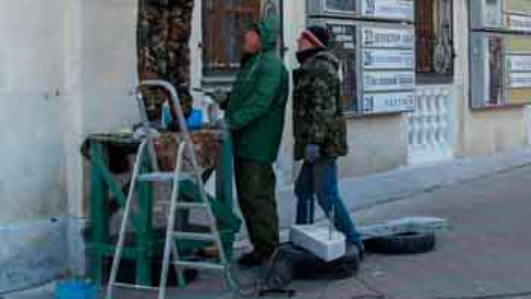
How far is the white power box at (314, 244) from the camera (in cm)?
757.4
